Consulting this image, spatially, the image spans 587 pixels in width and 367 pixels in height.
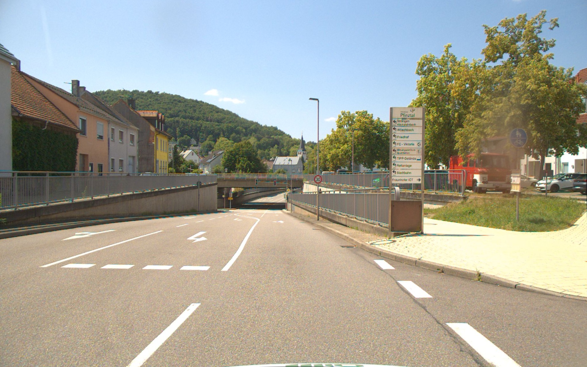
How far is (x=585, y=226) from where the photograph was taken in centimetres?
1481

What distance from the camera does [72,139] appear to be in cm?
3858

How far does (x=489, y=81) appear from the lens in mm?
24458

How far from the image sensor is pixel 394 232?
14884 mm

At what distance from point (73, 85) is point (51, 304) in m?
50.1

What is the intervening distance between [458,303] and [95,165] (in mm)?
43715

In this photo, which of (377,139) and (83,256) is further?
(377,139)

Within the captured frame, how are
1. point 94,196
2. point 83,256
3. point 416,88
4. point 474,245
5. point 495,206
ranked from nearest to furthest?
point 83,256, point 474,245, point 495,206, point 94,196, point 416,88

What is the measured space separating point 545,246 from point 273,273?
21.7ft

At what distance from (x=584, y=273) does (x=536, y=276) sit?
839mm

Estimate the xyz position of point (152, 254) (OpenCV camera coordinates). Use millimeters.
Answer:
(-3463, 1672, 11725)

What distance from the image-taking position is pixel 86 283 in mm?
7956

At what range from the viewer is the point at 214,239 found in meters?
16.0

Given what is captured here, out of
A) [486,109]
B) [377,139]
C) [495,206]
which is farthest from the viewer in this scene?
[377,139]

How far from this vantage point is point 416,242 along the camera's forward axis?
13244mm

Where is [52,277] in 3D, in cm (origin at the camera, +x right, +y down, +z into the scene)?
(-419, 157, 841)

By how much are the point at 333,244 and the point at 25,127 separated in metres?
23.8

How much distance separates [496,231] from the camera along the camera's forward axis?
14537 mm

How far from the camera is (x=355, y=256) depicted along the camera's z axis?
12269 millimetres

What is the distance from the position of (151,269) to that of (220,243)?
556 cm

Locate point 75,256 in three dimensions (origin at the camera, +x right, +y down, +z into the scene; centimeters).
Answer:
(-494, 161, 1095)

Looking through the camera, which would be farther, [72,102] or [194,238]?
[72,102]
